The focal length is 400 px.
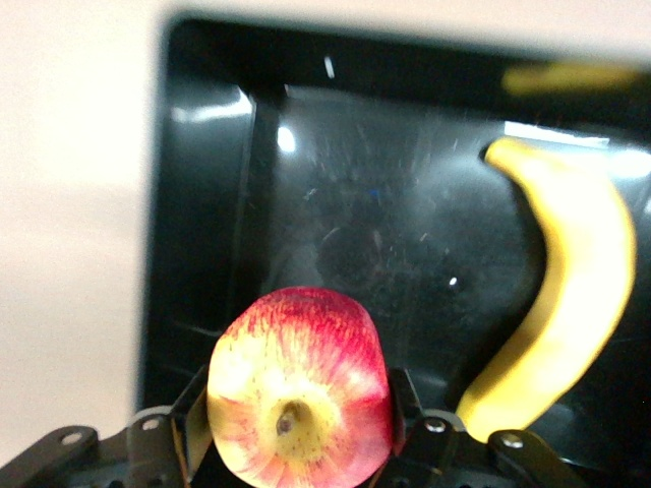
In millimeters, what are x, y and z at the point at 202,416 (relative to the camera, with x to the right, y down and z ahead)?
(-43, 57, 133)

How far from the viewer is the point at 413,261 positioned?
266mm

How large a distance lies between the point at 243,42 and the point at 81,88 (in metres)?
0.168

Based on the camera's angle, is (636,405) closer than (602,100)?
No

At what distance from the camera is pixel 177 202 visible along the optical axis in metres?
0.197

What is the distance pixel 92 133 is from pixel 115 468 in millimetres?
260

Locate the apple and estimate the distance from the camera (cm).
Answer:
[300, 398], 12.5 cm

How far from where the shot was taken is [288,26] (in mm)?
163

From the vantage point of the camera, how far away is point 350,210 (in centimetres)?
26.7

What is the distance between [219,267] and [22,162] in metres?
0.183

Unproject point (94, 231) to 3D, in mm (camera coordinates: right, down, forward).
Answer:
(-179, -13, 299)

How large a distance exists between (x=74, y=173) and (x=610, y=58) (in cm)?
33.2

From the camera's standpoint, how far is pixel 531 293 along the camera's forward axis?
0.849 ft

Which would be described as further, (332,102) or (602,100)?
(332,102)

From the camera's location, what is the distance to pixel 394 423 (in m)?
0.134

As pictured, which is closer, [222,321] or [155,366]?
[155,366]

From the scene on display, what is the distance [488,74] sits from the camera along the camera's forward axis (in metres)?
0.180

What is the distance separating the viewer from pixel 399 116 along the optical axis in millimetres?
251
